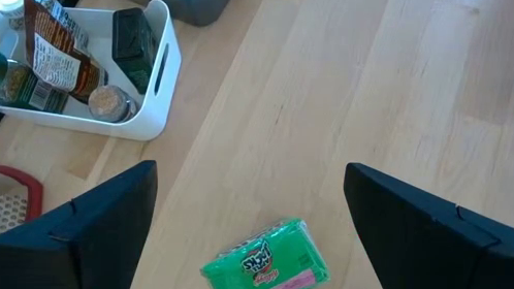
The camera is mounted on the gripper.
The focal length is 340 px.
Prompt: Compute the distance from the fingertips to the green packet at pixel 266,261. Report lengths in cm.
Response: 20.1 cm

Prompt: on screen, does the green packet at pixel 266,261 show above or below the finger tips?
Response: below

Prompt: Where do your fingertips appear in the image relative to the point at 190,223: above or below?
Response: above

